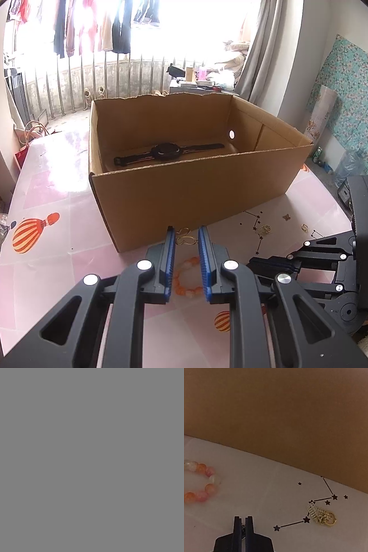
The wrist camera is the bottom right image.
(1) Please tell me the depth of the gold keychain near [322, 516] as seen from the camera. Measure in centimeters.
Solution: 15.7cm
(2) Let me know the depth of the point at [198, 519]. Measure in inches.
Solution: 5.5in
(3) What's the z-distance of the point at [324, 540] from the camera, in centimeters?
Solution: 14.1cm
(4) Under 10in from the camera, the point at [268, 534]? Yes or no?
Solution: yes
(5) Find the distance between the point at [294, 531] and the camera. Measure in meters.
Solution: 0.145m
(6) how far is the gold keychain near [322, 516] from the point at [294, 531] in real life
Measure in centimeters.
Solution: 3.2cm
